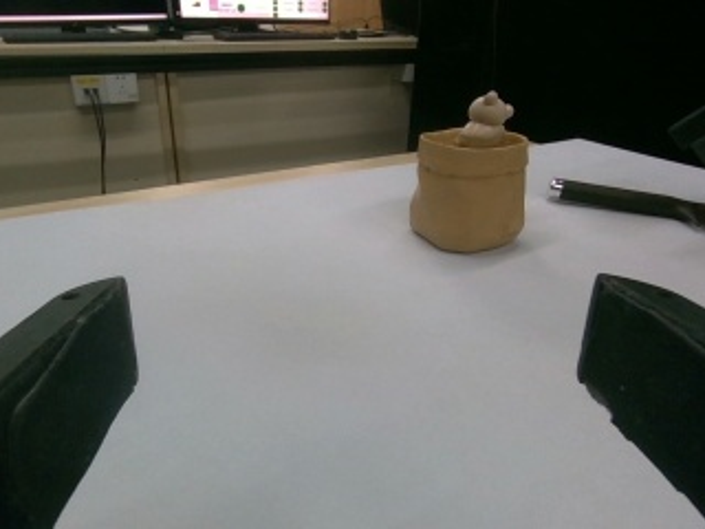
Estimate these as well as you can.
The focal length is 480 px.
(1) Point (x=115, y=371) closer than 13 cm to the lens? Answer yes or no.
Solution: yes
(2) Depth-wise, which is further back, point (x=64, y=415) or point (x=558, y=89)?
Solution: The more distant is point (x=558, y=89).
(3) I'd like the distance from the camera to point (x=133, y=470). A rough figure will do.
Solution: 18 cm.
(4) Of the two, point (x=631, y=135) and point (x=430, y=47), which one is farther back?
Solution: I'd go with point (x=430, y=47).
